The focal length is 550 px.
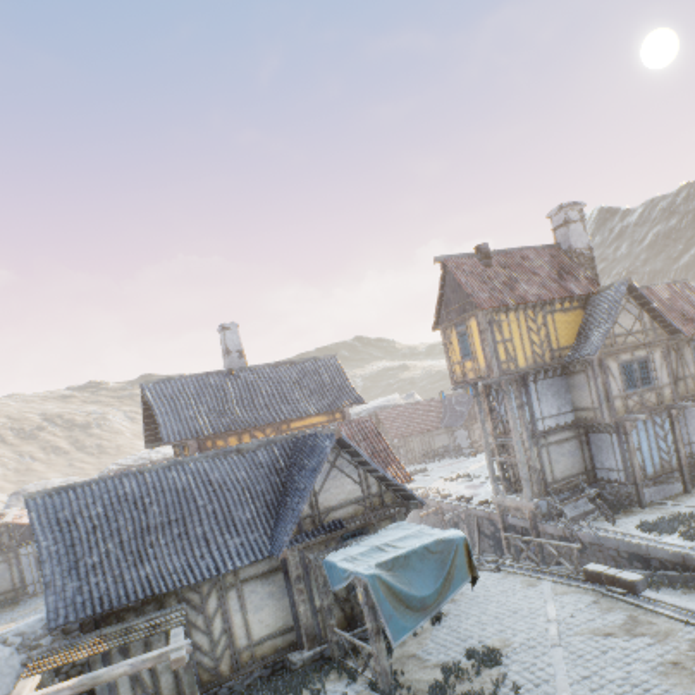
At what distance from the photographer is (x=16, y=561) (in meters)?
32.6

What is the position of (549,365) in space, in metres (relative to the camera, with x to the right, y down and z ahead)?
(9.31, 0.91, 24.39)

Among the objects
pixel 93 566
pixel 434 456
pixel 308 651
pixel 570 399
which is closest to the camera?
pixel 93 566

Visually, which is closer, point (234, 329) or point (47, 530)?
point (47, 530)

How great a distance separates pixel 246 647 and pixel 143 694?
2644mm

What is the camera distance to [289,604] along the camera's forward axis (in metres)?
15.5

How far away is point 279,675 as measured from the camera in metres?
14.9

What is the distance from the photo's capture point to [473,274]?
83.4 ft

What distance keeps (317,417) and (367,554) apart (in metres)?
14.2

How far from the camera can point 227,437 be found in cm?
2584

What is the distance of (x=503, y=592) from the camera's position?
16868 millimetres

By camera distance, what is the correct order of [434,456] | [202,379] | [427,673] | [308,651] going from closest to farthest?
[427,673], [308,651], [202,379], [434,456]

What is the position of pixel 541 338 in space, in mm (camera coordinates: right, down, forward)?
(8916, -348, 24545)

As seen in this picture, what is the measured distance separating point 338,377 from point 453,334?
7.11 meters

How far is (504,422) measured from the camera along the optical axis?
2655cm

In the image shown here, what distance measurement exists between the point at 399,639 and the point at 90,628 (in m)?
7.49

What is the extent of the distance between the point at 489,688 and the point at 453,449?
1608 inches

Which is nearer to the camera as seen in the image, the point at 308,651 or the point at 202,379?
the point at 308,651

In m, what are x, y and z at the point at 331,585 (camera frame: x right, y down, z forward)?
(-0.41, 6.38, 14.21)

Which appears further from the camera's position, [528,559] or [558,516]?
[528,559]

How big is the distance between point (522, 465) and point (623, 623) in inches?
441

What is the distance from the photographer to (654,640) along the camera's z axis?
11.9 metres

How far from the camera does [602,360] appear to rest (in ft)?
76.1
